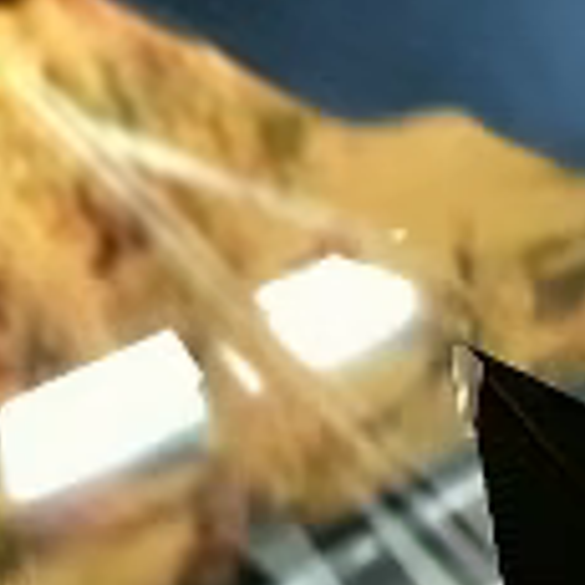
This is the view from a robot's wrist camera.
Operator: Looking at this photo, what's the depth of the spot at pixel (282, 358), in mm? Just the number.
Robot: 287
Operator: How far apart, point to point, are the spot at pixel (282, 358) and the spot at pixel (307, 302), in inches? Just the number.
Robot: 0.6
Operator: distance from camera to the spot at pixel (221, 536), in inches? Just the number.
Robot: 12.1
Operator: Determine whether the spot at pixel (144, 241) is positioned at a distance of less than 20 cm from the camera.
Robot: no
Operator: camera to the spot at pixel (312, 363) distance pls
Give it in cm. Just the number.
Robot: 29.3
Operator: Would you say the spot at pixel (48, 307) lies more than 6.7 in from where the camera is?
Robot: yes
